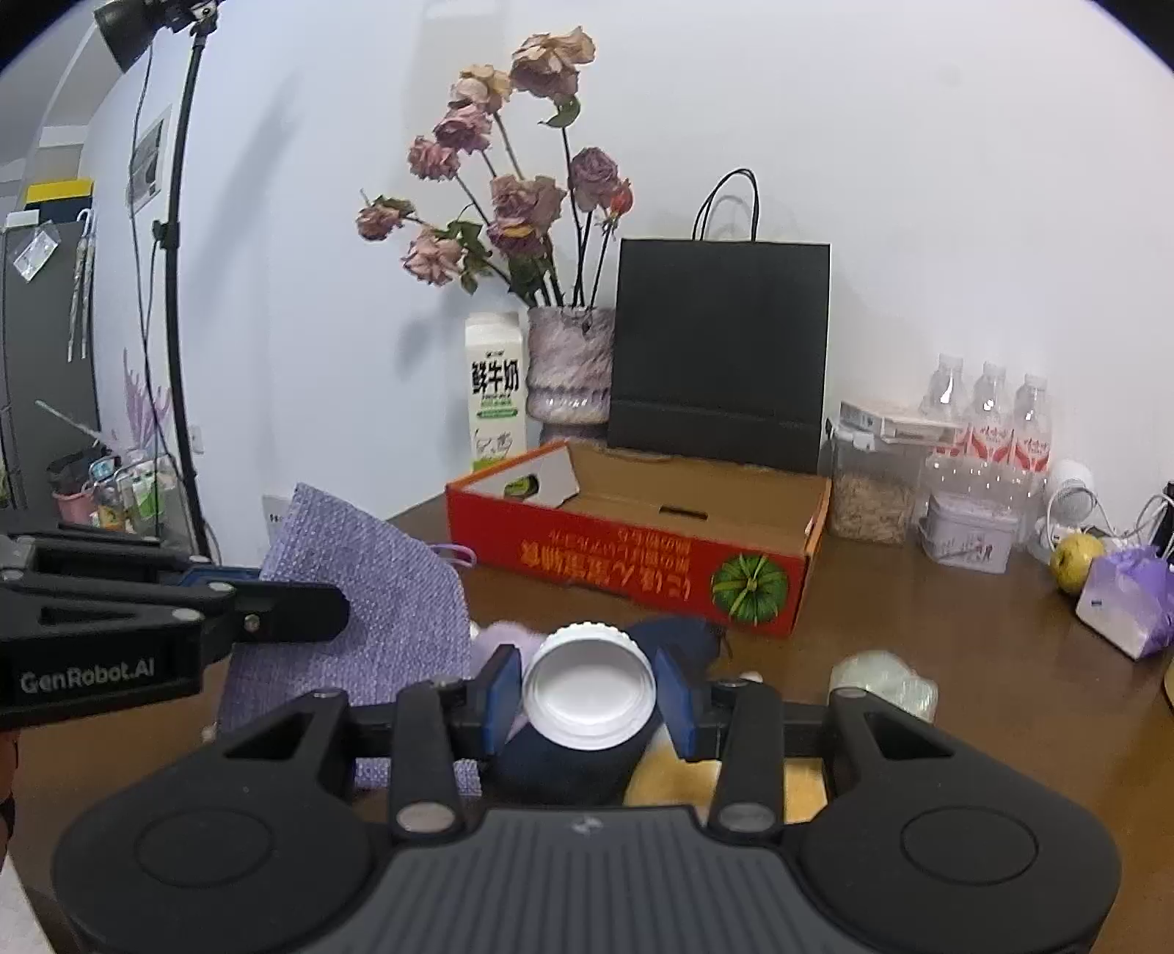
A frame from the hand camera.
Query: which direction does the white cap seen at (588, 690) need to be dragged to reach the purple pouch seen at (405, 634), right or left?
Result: left
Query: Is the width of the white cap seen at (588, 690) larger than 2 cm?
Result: yes
